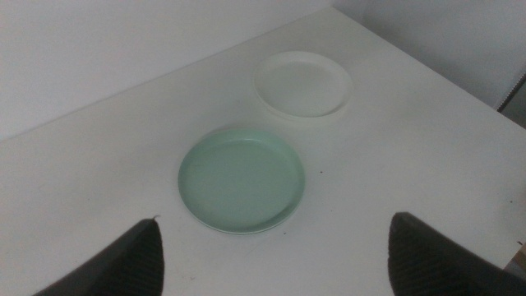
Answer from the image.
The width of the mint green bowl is 185mm.
